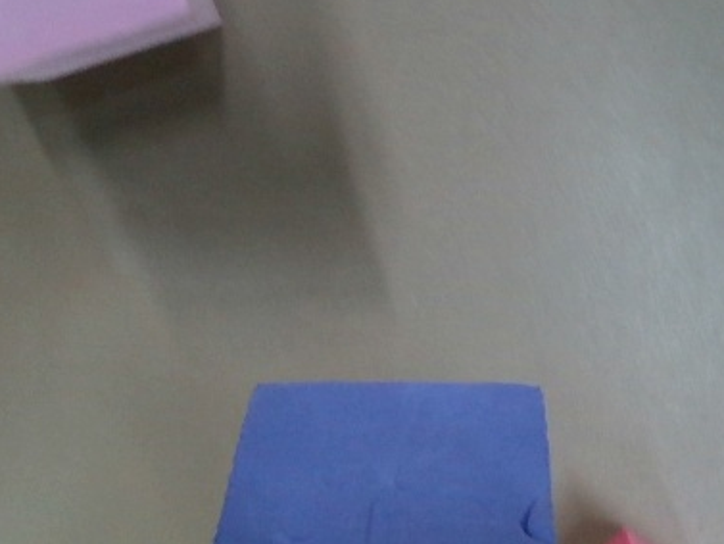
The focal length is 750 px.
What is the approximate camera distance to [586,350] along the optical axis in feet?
0.916

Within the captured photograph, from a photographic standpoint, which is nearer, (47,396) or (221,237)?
(221,237)

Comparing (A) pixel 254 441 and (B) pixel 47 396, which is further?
(B) pixel 47 396

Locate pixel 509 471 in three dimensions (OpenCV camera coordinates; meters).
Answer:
(0.027, 0.037, 0.132)

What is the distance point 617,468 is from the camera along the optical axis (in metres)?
0.295

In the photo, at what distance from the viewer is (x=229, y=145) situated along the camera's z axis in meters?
0.264

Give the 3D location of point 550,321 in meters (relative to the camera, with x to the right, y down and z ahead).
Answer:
(0.072, 0.019, 0.276)

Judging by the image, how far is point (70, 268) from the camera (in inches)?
11.20

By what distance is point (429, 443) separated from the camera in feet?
0.459

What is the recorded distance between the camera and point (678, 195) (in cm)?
25.7

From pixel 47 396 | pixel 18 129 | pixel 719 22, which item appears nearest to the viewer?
pixel 719 22

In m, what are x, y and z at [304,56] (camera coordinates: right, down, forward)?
(-0.018, -0.071, 0.253)

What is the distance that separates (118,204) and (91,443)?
3.97 inches

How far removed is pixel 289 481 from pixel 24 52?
0.428ft

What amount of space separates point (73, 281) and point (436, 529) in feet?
0.674

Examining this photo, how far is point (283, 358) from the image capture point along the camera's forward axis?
0.290m

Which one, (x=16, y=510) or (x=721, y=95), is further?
(x=16, y=510)

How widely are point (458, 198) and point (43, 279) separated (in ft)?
0.509

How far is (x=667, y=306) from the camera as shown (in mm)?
270

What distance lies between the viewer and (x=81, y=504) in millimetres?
319

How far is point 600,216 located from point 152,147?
6.25 inches

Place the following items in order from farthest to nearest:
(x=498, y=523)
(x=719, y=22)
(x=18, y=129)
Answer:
(x=18, y=129) > (x=719, y=22) > (x=498, y=523)

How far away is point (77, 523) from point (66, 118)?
0.554ft
